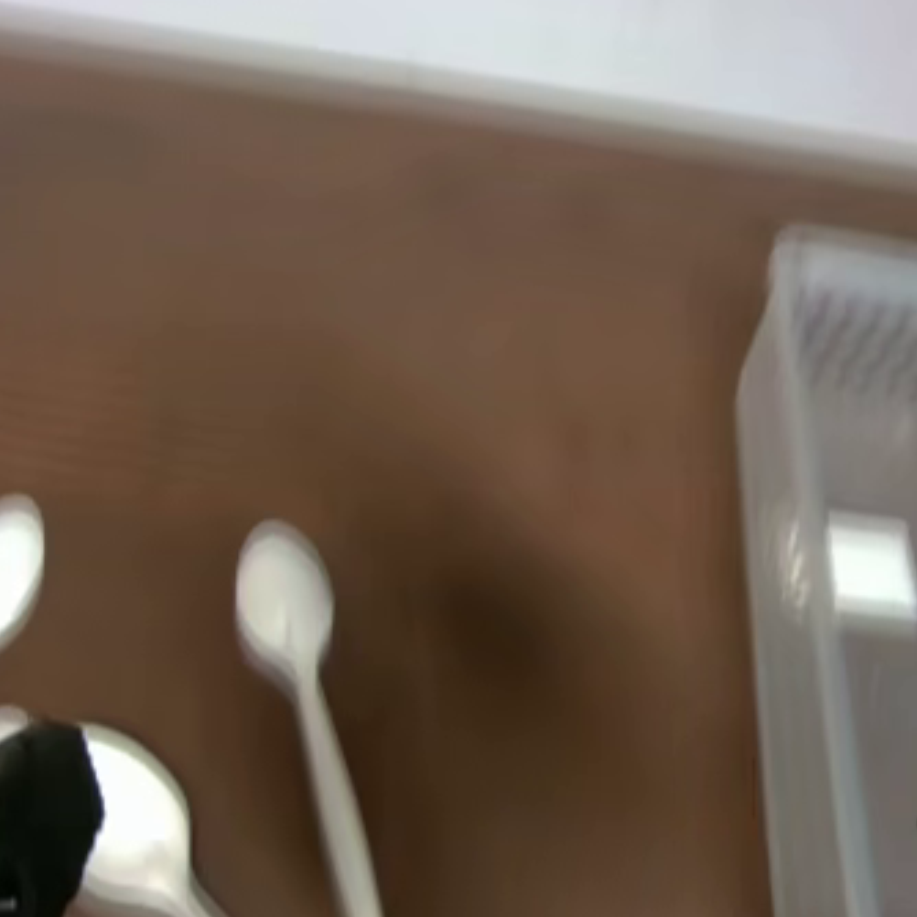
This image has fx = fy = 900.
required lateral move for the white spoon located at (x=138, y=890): Left
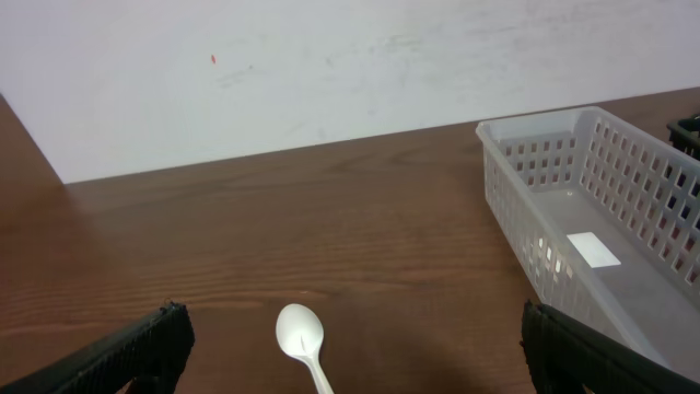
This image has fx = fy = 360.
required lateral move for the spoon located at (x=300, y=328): Left
